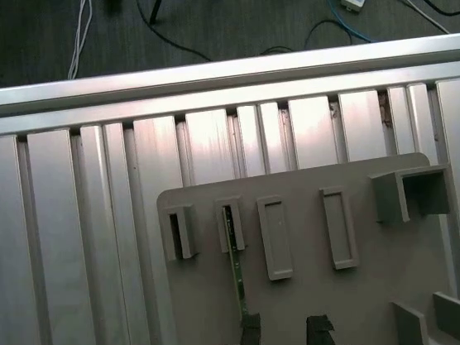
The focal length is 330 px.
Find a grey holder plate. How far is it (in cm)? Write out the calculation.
Location: (318, 256)
Opposite edges: (173, 302), (444, 262)
Span in pixels = √((444 − 173)² + (302 − 262)²) = 274 px
True span ≈ 20.5 cm
Distance = focal length × true span ÷ span in pixels = 330 × 20.5 ÷ 274 = 24.7 cm
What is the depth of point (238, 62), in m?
0.252
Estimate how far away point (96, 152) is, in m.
0.247
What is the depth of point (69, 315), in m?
0.241
